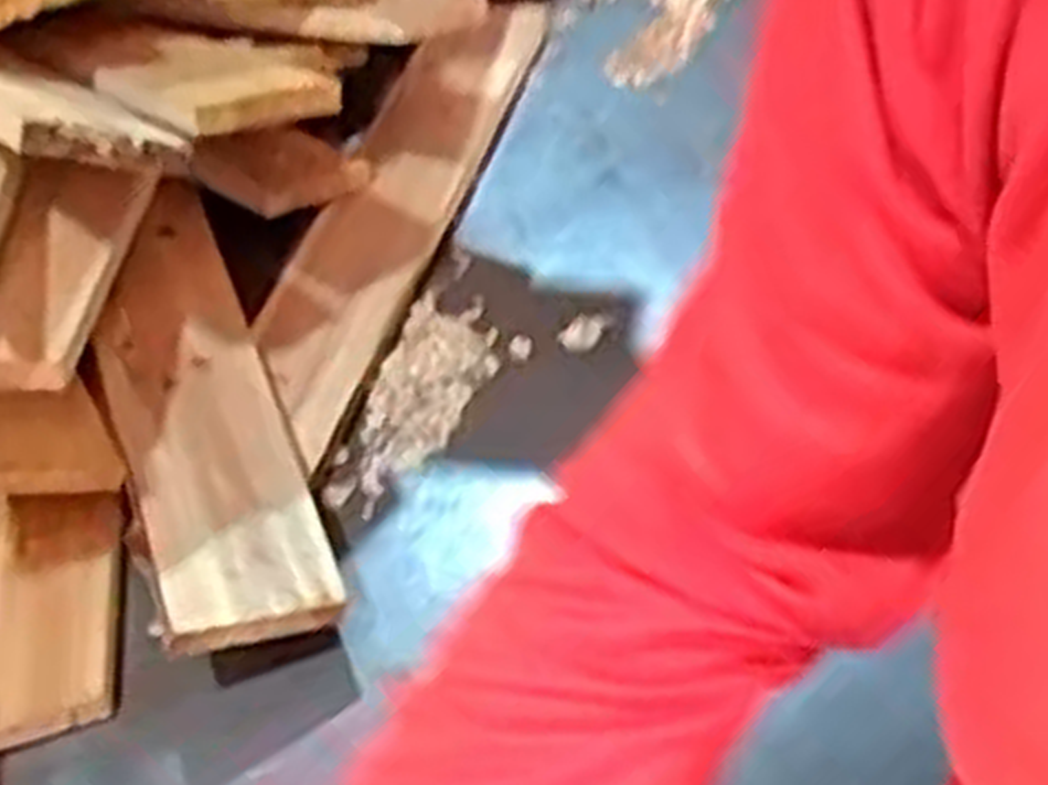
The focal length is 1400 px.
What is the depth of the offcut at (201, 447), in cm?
72.4
